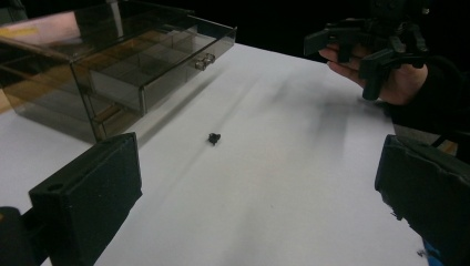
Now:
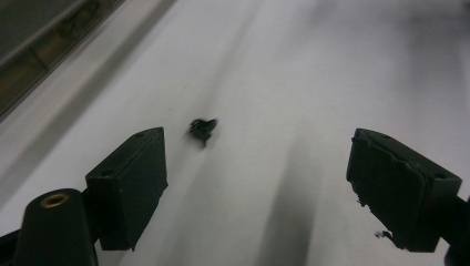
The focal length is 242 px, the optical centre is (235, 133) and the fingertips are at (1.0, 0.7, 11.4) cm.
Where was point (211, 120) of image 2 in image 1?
[218, 134]
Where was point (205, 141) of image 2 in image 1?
[214, 143]
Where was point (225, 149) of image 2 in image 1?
[223, 147]
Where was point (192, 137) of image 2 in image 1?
[208, 142]
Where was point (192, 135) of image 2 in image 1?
[208, 140]
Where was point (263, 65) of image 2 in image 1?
[245, 117]
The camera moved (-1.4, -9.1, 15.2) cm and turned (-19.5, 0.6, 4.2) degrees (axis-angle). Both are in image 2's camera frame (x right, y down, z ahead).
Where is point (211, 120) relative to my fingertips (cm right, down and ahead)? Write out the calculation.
In image 1: (218, 134)
Lens distortion: small
With the camera's turn undone = (218, 134) rotated by (19.5, -0.6, -4.2) degrees = (211, 50)
Shift in y = 50 - 120 = -70 px
Pixels from centre = 50 - 133 = -83 px
Depth = (focal length * move down - pixels from centre * move ahead) / shift = (242 * (-9.1) - (-83) * 15.2) / (-70) = (-2202.2 - (-1261.6)) / (-70) = -940.6 / (-70) = 13.4 cm
Right of the camera = (x - centre x) * depth / focal length = (211 - 235) * 13.4 / 242 = -1.3 cm
Down from the camera = (y - centre y) * depth / focal length = (120 - 133) * 13.4 / 242 = -0.7 cm
Offset = (right, down, depth) - fingertips = (-1.3, -0.7, 13.4) - (1.0, 0.7, 11.4) = (-2.3, -1.4, 2.0) cm
Would the fingertips close on that exact spot? no
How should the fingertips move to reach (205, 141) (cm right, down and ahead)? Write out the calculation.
In image 1: (214, 143)
Lens distortion: small
With the camera's turn undone = (214, 143) rotated by (19.5, -0.6, -4.2) degrees = (208, 60)
Shift in y = 60 - 141 = -81 px
Pixels from centre = 60 - 133 = -73 px
Depth = (focal length * move down - pixels from centre * move ahead) / shift = (242 * (-9.1) - (-73) * 15.2) / (-81) = (-2202.2 - (-1109.6)) / (-81) = -1092.6 / (-81) = 13.5 cm
Right of the camera = (x - centre x) * depth / focal length = (205 - 235) * 13.5 / 242 = -1.7 cm
Down from the camera = (y - centre y) * depth / focal length = (141 - 133) * 13.5 / 242 = 0.4 cm
Offset = (right, down, depth) - fingertips = (-1.7, 0.4, 13.5) - (1.0, 0.7, 11.4) = (-2.7, -0.3, 2.1) cm
Would the fingertips close on that exact spot? no
